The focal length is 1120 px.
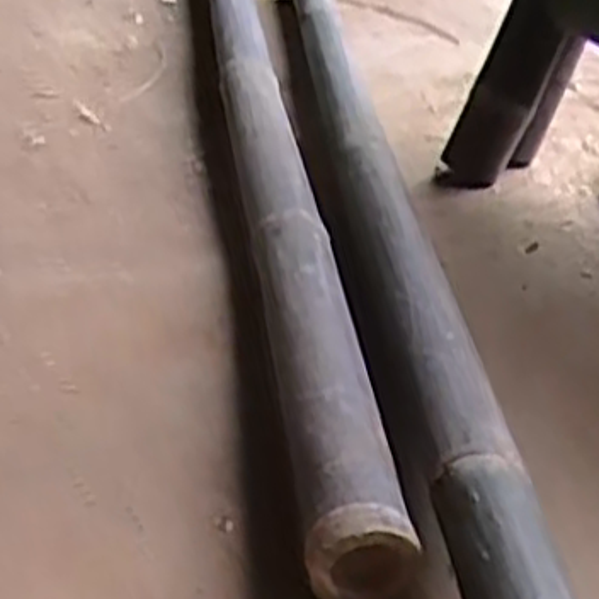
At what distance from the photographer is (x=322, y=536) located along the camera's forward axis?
0.654 meters

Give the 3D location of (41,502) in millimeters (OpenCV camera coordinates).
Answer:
(-179, 142, 796)

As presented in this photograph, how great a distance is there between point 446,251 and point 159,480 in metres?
0.363

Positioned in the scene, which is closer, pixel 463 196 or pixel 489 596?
pixel 489 596

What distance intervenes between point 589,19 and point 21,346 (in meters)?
0.606

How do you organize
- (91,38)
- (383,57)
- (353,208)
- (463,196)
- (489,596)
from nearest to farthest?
(489,596), (353,208), (463,196), (383,57), (91,38)

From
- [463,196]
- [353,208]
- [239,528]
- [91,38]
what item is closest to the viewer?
[239,528]

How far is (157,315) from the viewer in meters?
0.952

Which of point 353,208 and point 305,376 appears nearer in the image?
point 305,376

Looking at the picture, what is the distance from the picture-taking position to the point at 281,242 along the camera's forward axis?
0.920m

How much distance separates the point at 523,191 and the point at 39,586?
659mm

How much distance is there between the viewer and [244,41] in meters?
1.207

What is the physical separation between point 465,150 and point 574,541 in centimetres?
50.7

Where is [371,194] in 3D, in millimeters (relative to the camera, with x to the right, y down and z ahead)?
(65, -93, 1009)

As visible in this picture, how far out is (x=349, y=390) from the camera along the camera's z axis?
0.754 meters

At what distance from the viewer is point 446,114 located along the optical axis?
50.06 inches

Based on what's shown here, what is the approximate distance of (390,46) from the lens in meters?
1.411

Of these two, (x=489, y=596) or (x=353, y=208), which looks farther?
(x=353, y=208)

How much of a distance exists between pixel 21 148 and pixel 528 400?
25.58 inches

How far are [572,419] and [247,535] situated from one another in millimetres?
273

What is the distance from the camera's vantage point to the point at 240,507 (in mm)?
766

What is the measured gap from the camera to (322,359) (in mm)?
782

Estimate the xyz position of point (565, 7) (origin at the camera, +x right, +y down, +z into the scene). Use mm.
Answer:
(254, -278, 1073)
